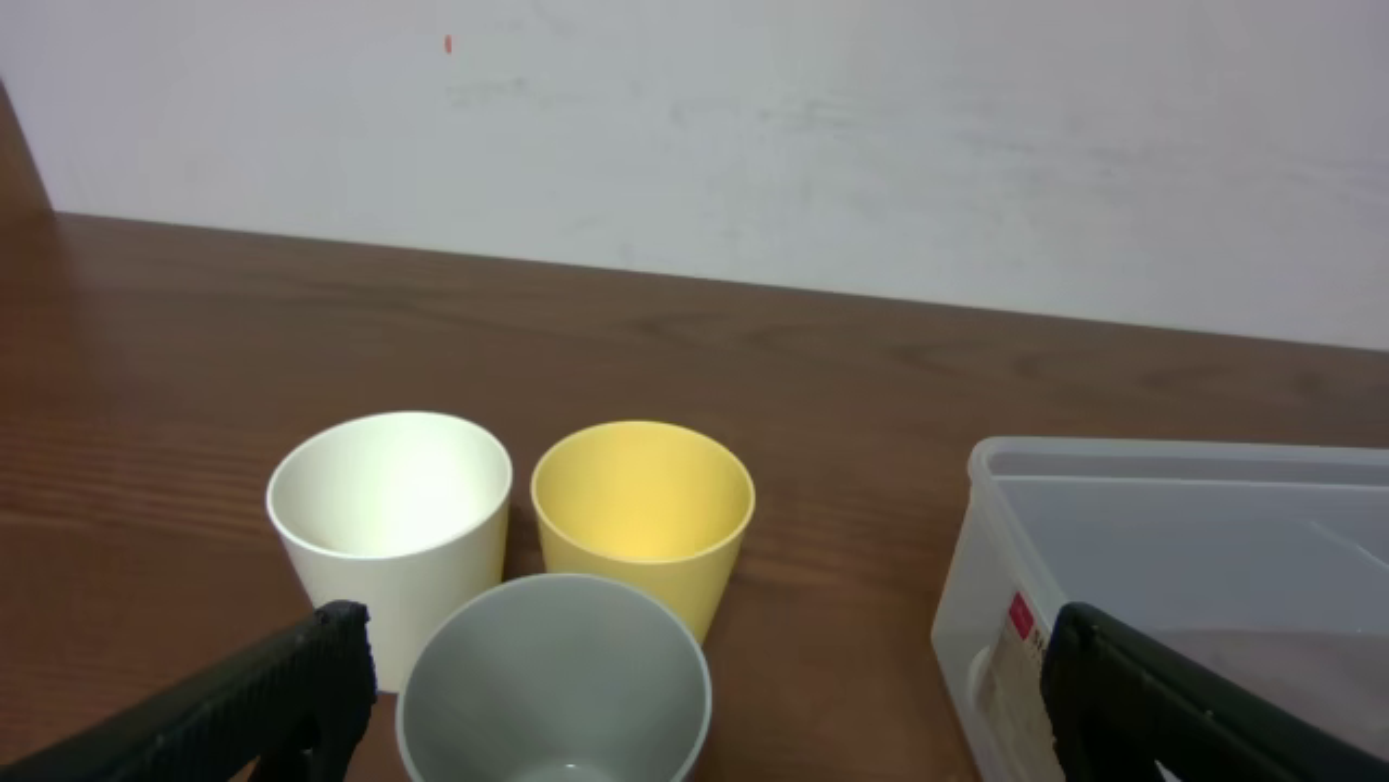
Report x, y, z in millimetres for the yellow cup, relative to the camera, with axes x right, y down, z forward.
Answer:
(-25, 39, 289)
